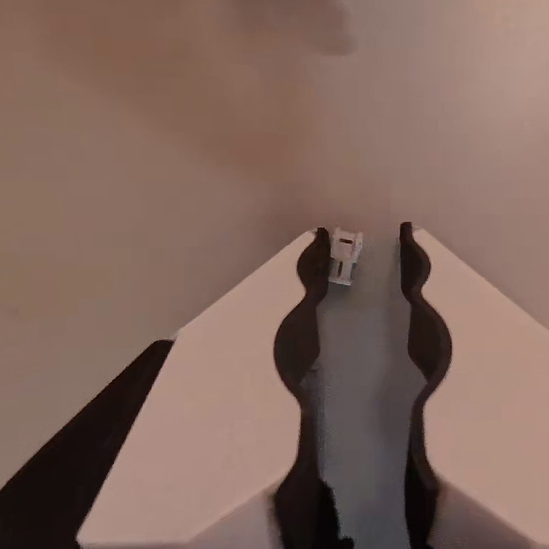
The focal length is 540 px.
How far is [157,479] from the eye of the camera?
7.3 centimetres

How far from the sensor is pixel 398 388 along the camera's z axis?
0.152 meters

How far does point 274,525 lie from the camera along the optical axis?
70 millimetres

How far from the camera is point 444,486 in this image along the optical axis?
6.6 cm

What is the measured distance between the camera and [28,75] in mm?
193

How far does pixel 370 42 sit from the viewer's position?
0.530ft

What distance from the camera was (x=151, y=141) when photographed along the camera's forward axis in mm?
180

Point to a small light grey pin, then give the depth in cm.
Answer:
(344, 255), 15.3 cm
